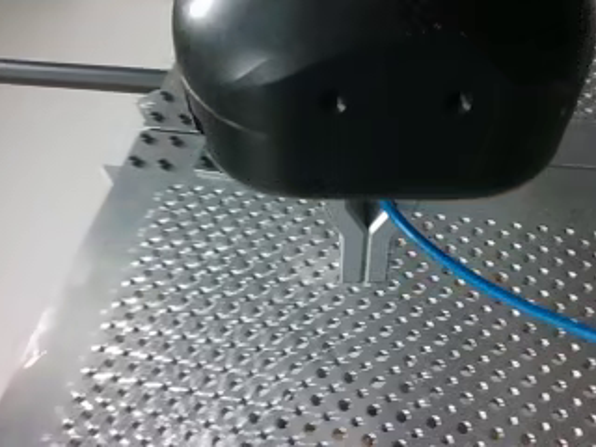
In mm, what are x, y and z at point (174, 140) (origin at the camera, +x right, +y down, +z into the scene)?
(-121, -81, 564)

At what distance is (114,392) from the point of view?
417mm

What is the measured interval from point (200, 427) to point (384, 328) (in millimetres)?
149

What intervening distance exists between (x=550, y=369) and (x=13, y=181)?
1.41 metres

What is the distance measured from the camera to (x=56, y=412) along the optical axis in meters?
0.41

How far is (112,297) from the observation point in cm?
46.6

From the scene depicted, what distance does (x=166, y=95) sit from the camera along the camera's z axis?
60.3cm

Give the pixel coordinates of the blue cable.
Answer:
(526, 308)

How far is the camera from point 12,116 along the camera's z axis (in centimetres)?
161.6

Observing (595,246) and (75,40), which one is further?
(75,40)

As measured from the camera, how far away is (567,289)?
41.4cm

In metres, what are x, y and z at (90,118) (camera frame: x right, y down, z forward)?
(-0.554, -0.281, 1.556)

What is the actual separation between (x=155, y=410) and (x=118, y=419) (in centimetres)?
2.7

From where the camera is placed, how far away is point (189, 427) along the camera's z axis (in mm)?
393

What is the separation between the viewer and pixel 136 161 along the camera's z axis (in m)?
0.55

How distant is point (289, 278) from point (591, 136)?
11.66 inches

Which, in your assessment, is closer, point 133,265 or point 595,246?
point 595,246

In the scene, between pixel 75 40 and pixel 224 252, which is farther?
pixel 75 40
